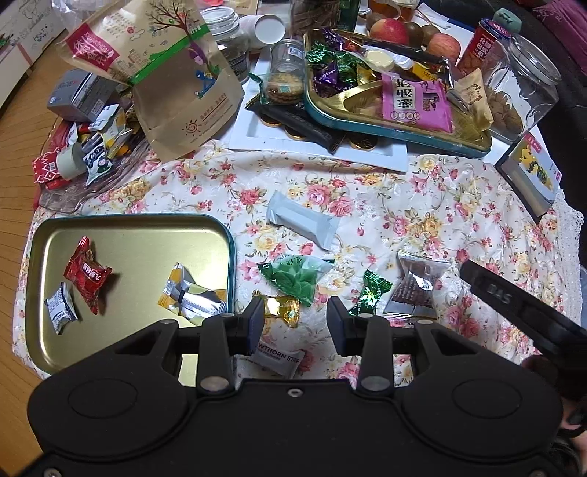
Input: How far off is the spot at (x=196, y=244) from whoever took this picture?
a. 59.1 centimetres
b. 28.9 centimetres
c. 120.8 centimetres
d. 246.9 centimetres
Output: b
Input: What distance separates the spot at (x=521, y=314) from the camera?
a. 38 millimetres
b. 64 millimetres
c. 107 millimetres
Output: c
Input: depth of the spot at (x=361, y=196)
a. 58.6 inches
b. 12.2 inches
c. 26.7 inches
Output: b
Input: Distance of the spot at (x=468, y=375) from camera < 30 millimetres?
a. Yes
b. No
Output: b
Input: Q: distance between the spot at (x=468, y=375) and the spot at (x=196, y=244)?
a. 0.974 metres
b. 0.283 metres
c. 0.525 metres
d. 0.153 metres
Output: b
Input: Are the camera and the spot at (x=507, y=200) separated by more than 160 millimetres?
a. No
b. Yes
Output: b
